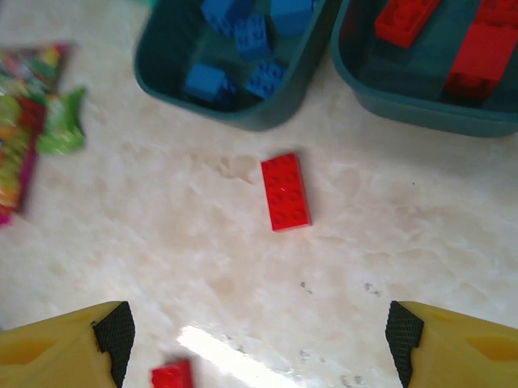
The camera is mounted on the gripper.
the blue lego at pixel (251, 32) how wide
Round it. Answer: around 3cm
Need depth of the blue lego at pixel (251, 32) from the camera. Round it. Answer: around 31cm
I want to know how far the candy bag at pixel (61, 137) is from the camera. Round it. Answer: around 39cm
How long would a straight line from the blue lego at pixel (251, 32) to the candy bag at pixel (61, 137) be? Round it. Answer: around 27cm
